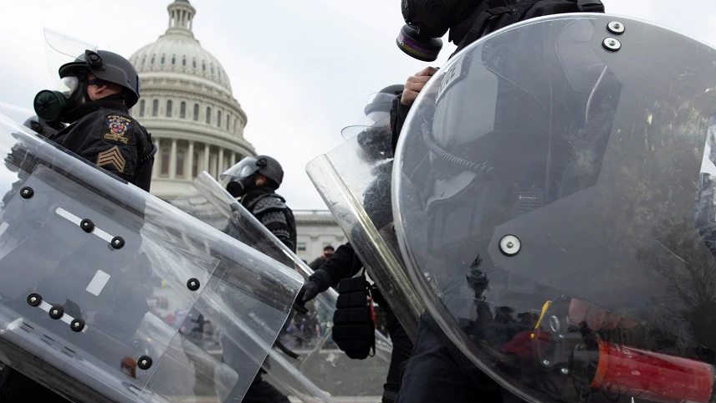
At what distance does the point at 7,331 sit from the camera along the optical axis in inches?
74.6

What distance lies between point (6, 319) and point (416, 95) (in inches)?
49.3

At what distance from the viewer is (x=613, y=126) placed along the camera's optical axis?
1236 millimetres

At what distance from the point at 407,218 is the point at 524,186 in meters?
0.22

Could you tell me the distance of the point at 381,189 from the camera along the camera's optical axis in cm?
218

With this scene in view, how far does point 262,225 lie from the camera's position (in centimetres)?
381

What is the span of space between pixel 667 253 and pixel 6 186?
1803 mm

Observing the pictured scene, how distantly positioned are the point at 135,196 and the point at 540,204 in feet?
4.32

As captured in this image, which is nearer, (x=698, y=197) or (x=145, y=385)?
(x=698, y=197)

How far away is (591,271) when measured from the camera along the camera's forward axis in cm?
115

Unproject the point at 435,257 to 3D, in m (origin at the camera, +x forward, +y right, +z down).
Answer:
(1.24, 0.14, 0.10)

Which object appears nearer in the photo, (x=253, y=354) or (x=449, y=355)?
(x=449, y=355)

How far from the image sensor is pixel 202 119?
57470 mm

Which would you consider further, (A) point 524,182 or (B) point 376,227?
(B) point 376,227

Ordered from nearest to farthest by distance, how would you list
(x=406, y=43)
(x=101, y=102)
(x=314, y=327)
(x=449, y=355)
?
(x=449, y=355)
(x=406, y=43)
(x=101, y=102)
(x=314, y=327)

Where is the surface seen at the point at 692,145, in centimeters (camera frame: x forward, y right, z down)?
(121, 57, -10)

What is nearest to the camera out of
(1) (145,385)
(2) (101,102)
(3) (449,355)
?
(3) (449,355)

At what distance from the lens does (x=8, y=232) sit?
6.53 ft

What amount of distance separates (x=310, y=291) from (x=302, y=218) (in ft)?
160

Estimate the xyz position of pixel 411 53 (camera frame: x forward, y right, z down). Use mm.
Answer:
(2384, 181, -498)

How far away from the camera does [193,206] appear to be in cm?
384

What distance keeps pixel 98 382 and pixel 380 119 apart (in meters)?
1.35

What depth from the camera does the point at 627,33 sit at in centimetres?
135
